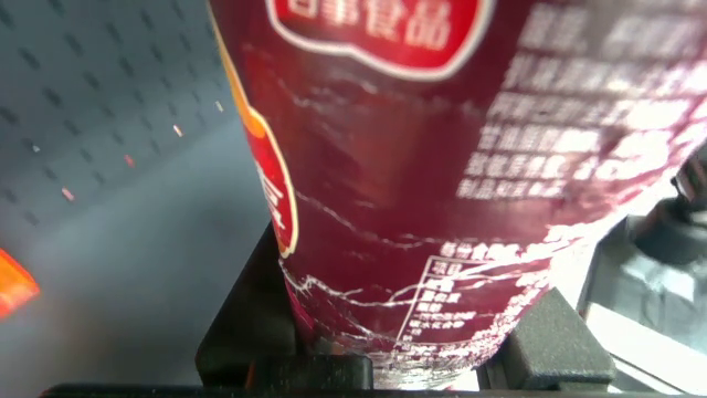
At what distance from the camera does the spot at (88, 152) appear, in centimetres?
25.6 cm

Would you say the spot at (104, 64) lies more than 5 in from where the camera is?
Yes

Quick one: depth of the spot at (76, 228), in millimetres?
258 mm

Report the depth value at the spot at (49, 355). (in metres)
0.217 m

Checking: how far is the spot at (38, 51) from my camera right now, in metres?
0.199 m

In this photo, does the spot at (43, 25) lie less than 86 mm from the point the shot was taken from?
No

